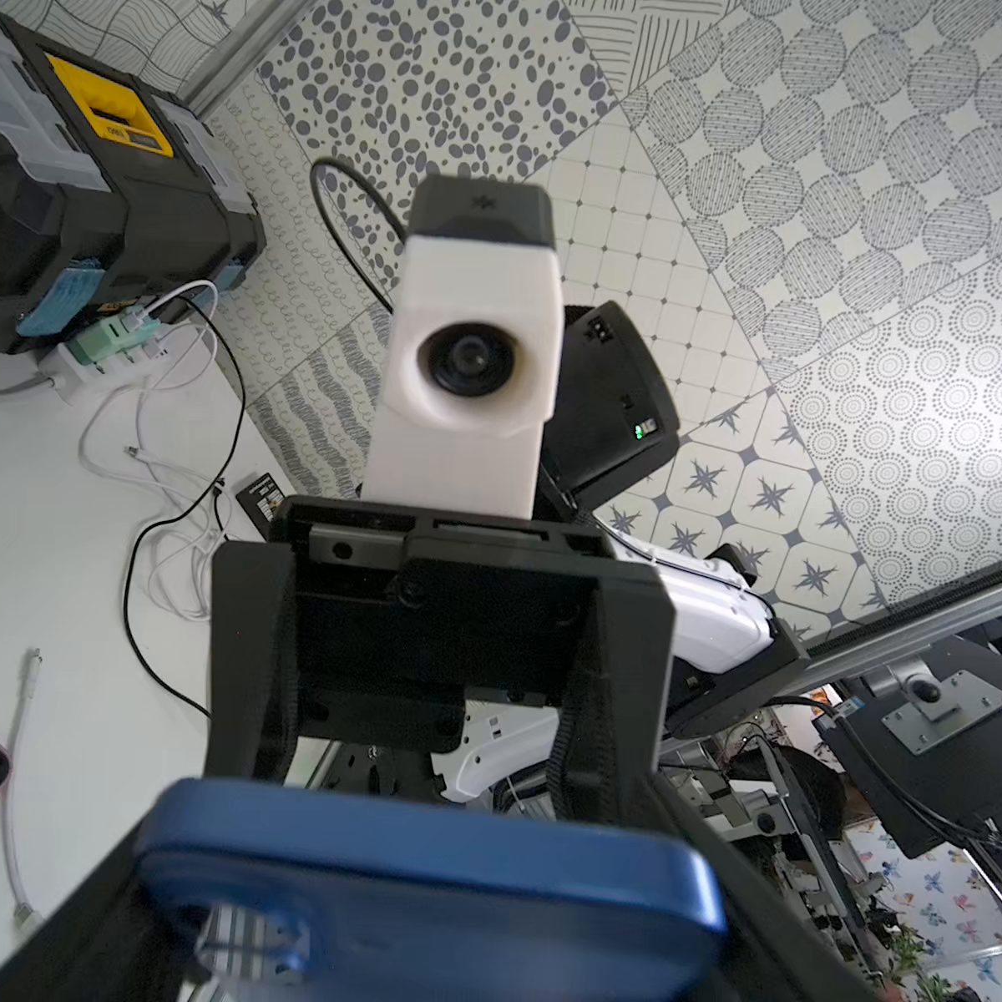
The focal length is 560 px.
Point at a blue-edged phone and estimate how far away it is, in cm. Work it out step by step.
Position in the image: (371, 899)
Opposite edges: (149, 890), (718, 890)
Apparent span = 718 - 149 = 569 px
Physical span ~ 6.6 cm
Depth = focal length * physical span / apparent span = 560 * 6.6 / 569 = 6.5 cm
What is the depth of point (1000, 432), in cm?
64.1
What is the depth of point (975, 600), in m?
0.669
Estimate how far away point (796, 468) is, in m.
0.699
